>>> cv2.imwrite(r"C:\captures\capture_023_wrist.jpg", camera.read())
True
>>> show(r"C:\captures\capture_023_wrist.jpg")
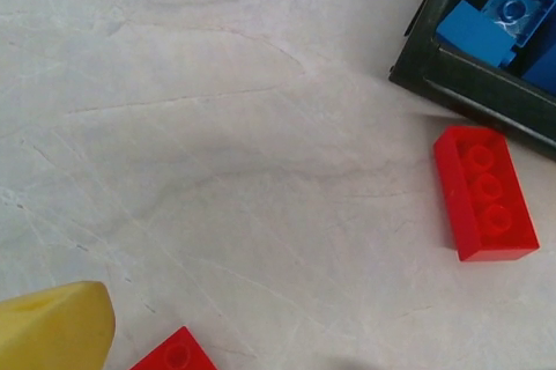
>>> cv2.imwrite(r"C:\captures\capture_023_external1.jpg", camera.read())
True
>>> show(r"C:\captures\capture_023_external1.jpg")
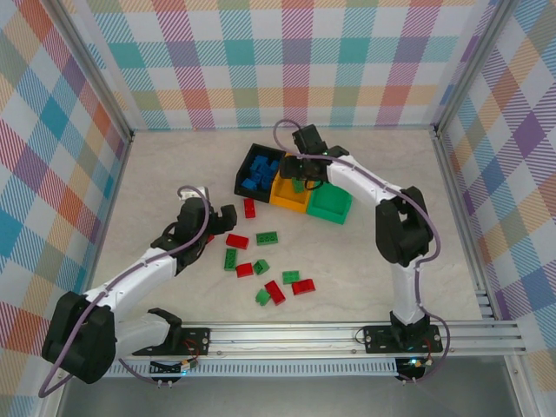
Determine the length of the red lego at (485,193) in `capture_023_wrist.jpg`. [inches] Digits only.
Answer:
2.6
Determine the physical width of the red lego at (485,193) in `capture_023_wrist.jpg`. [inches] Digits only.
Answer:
1.5
